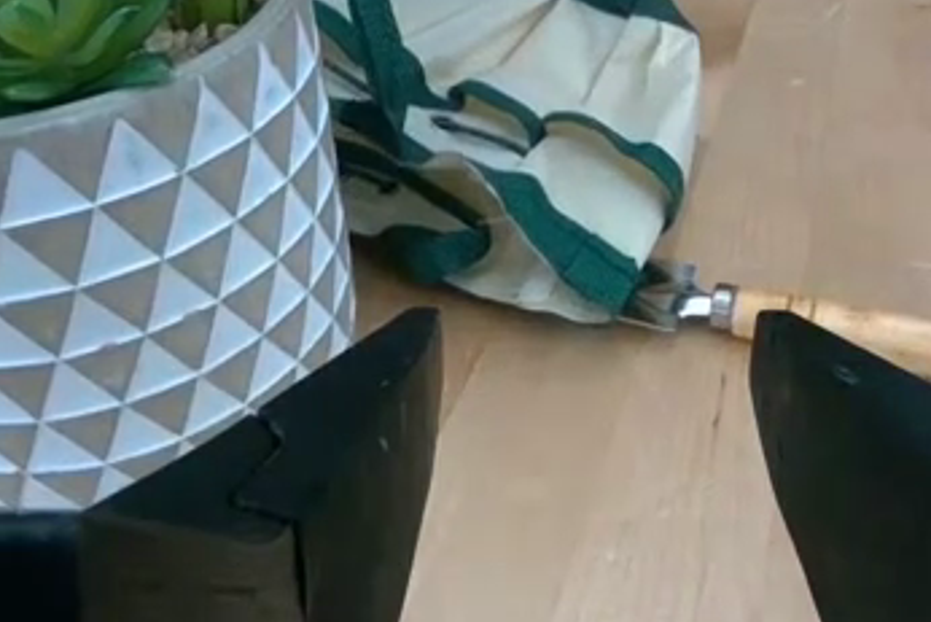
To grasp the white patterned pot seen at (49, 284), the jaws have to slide left.
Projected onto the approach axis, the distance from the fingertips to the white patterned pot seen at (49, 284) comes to 5.8 centimeters.
